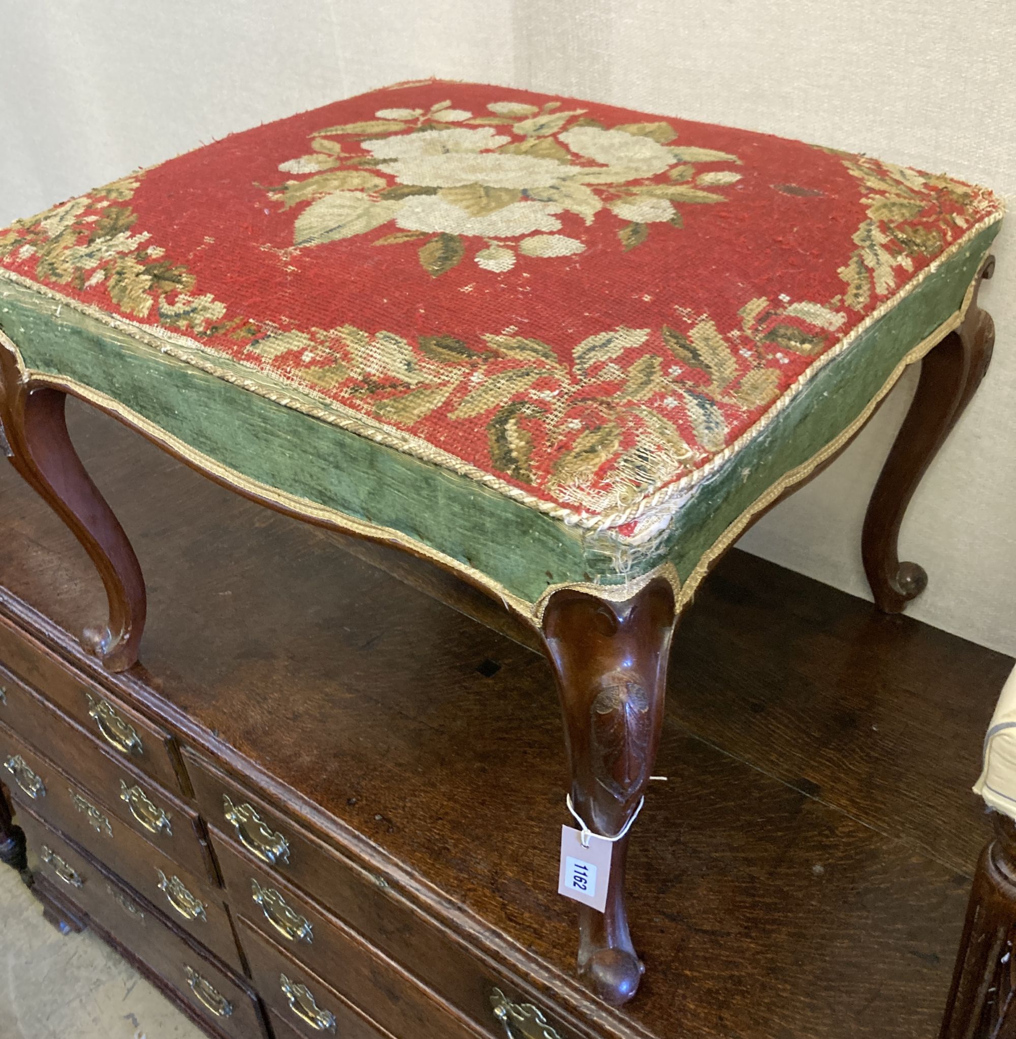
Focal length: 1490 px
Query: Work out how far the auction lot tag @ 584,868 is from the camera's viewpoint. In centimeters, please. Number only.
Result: 102.4
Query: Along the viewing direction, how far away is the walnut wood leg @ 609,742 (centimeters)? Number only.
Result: 93.4
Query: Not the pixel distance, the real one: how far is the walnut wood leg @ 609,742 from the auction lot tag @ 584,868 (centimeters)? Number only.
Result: 13.5
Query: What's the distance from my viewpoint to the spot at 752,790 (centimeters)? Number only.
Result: 125.4
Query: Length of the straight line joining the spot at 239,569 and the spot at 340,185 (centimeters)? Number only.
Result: 50.5
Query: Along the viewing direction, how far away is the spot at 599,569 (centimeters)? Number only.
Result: 88.8
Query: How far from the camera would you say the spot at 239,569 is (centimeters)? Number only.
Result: 153.2
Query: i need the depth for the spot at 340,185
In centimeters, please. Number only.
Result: 116.2
